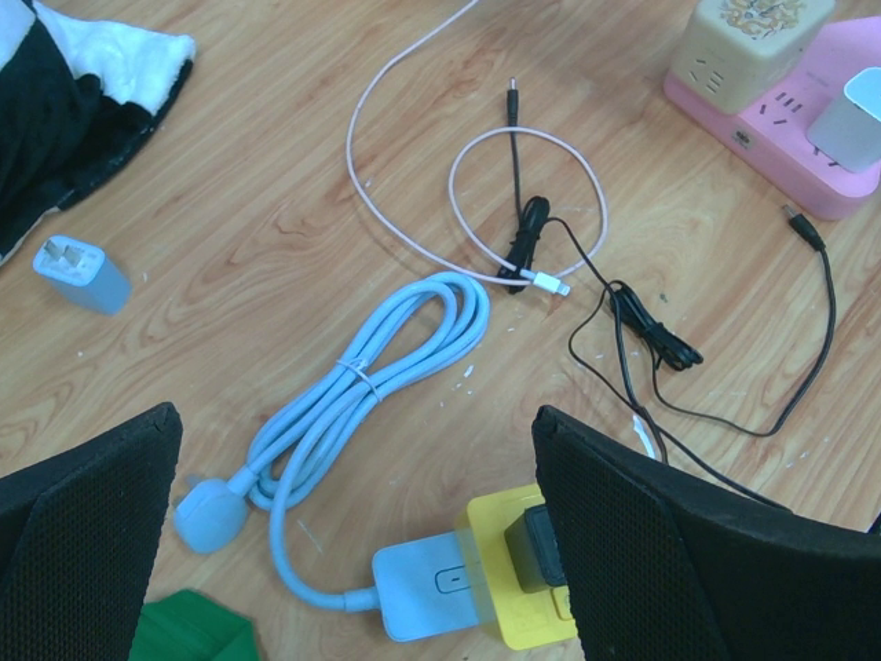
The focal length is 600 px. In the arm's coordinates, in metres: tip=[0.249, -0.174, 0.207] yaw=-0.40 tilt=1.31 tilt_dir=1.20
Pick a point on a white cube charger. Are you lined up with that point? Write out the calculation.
White cube charger: pixel (877, 110)
Going straight down, the gripper lands at: (381, 521)
Error right in the picture ≈ 0.277 m
Error up in the picture ≈ 0.212 m
Picture right, in the arm's axes = (cos(yaw), sin(yaw)) = (cos(-0.40), sin(-0.40)) = (0.921, -0.389)
Picture up, in the arm's axes = (-sin(yaw), cos(yaw)) = (0.389, 0.921)
Move = error right × picture right + error up × picture up = 0.277 × (0.921, -0.389) + 0.212 × (0.389, 0.921) = (0.338, 0.087) m
New position = tip + move = (0.249, -0.174) + (0.338, 0.087) = (0.587, -0.087) m
Length of the move = √(0.338² + 0.087²) = 0.349 m
Lined up (within 0.02 m)? 0.349 ≥ 0.02, so no
